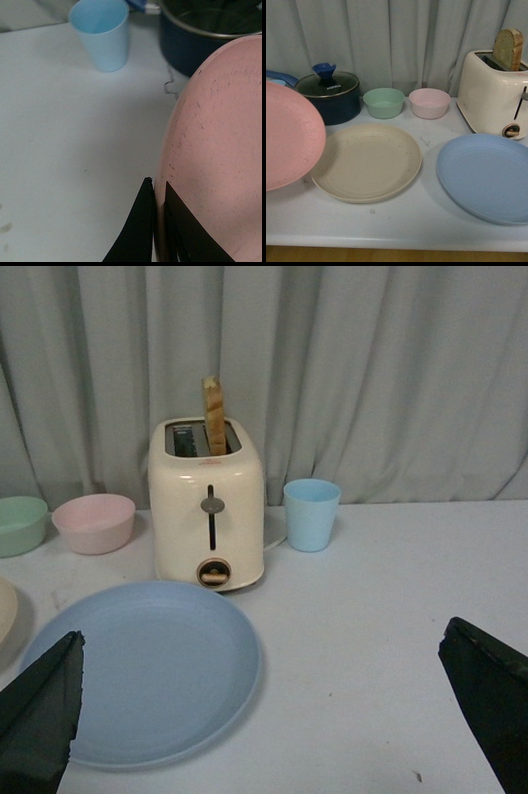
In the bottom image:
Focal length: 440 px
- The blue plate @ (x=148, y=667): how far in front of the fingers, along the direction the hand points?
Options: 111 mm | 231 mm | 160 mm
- 231 mm
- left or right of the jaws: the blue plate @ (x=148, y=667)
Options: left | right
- left
